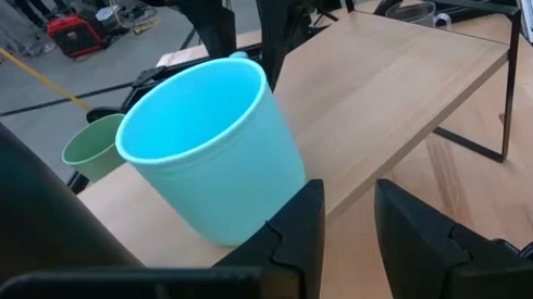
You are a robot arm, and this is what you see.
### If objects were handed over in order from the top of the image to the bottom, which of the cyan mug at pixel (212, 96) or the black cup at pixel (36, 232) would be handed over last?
the black cup

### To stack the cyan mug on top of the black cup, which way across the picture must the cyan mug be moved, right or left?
left

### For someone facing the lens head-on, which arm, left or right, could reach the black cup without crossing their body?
right

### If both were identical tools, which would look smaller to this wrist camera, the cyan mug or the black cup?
the cyan mug

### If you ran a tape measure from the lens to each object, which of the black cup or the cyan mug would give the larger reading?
the cyan mug

